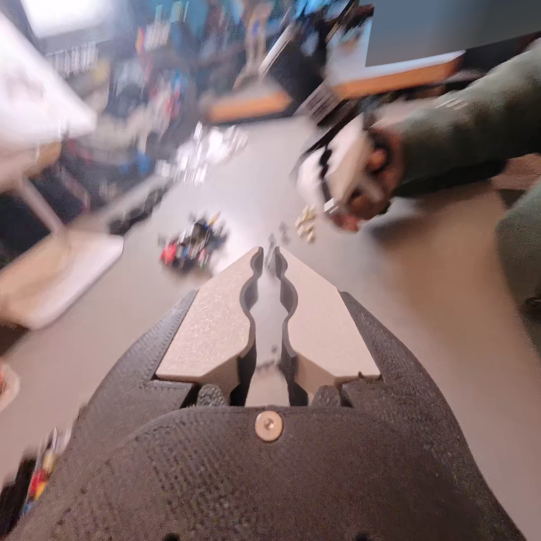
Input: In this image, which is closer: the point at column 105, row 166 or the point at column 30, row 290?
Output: point at column 30, row 290
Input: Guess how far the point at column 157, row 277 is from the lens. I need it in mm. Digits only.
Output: 326
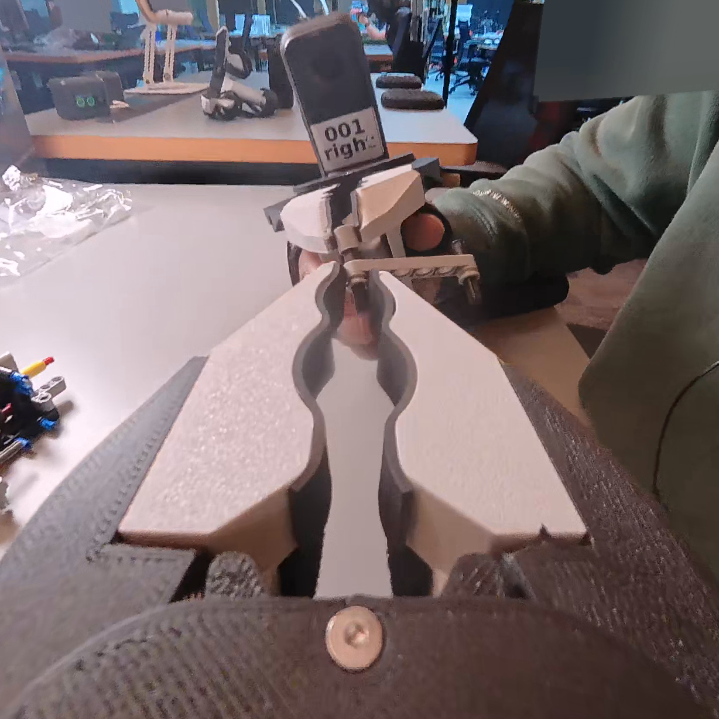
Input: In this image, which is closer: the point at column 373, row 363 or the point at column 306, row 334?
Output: point at column 306, row 334
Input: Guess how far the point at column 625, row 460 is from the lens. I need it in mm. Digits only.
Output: 257
